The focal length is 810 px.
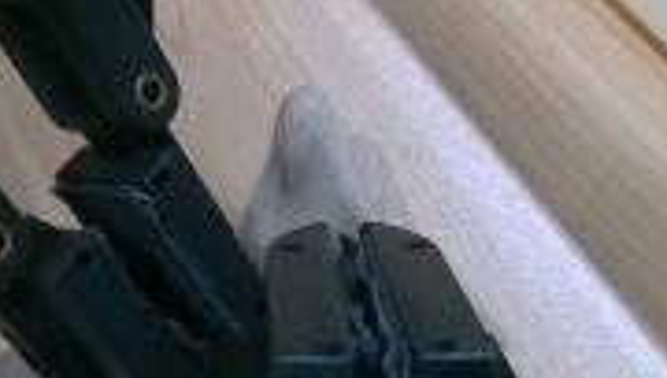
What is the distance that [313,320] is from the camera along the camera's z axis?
78 mm

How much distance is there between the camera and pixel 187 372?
0.324ft

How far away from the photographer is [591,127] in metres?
0.17

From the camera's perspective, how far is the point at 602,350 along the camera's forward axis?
0.495 ft

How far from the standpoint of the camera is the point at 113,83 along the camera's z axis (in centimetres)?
9.2

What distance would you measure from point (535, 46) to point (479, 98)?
1.9cm

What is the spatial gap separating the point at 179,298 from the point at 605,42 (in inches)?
4.87

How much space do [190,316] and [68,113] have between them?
0.099 feet

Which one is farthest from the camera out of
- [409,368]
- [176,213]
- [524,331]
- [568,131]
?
[568,131]

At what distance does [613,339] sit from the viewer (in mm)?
152

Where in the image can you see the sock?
(309,168)

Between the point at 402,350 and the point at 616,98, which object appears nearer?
the point at 402,350

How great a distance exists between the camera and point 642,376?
14.8 cm

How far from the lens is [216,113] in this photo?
17.9 cm

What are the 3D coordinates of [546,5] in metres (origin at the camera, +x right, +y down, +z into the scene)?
(0.048, -0.042, 0.190)

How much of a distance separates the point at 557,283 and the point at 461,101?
4.5cm

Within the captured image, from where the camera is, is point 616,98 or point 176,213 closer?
point 176,213

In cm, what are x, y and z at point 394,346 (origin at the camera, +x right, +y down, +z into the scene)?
(0.6, 1.5, 7.8)
